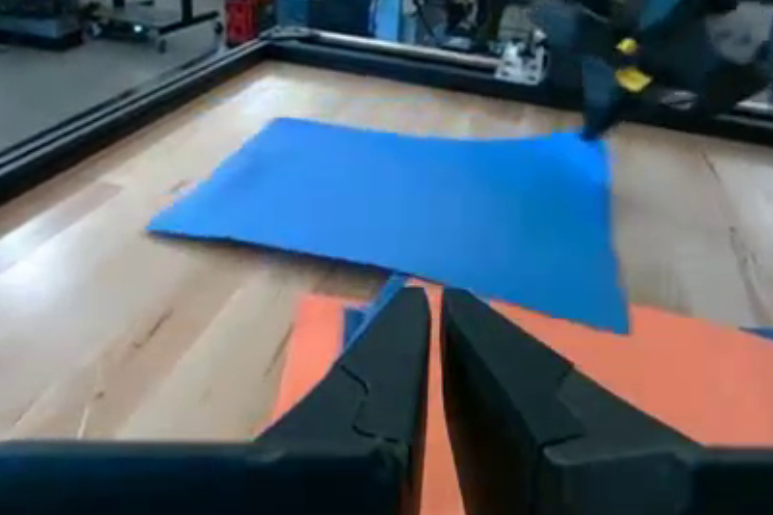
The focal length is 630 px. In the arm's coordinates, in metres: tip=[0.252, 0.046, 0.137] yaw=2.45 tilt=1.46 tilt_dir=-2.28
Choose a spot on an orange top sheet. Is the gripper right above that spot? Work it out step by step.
Orange top sheet: at (754, 415)
Where the gripper would land: below the image
Offset right in the image ~ 0.193 m
Offset up in the image ~ 0.139 m
Image right, in the arm's axes = (cos(yaw), sin(yaw)) = (cos(2.45), sin(2.45)) = (-0.770, 0.638)
Image up, in the arm's axes = (-sin(yaw), cos(yaw)) = (-0.638, -0.770)
Move = offset right * image right + offset up * image up = 0.193 * (-0.770, 0.638) + 0.139 * (-0.638, -0.770) = (-0.237, 0.016) m
Goal = tip + move = (0.252, 0.046) + (-0.237, 0.016) = (0.015, 0.062) m
Distance to move = sqrt((-0.237)**2 + 0.016**2) = 0.238 m
Lined up (within 0.02 m)? 0.238 >= 0.02, so no
